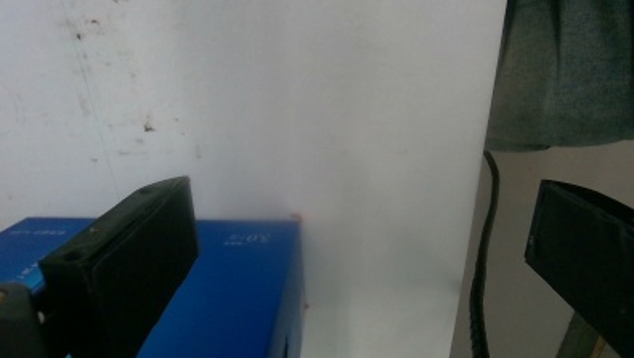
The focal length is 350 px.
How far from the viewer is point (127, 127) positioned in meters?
0.272

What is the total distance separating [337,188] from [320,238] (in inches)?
1.92

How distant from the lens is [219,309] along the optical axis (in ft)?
0.664

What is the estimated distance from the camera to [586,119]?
34.3 centimetres

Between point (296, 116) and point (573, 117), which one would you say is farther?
point (573, 117)

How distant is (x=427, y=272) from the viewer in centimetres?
30.3

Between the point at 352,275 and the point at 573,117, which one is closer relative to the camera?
the point at 352,275

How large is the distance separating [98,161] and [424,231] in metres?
0.273

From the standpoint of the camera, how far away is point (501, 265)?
1046 millimetres

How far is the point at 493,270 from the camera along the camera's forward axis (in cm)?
105.5

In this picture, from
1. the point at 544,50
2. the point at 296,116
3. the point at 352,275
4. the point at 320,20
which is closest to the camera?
the point at 320,20

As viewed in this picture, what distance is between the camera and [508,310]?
1.116 m

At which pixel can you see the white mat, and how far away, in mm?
(307,106), 255 mm

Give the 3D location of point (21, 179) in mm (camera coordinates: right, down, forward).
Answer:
(-248, 0, 298)

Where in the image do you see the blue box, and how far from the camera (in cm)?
(227, 299), 21.0 cm

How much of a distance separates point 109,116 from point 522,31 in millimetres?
384

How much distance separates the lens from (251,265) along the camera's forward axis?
239 millimetres

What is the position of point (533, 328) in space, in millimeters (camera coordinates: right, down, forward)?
(726, 501, 1140)

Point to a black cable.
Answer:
(479, 267)

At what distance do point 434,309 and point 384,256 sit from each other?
76 millimetres
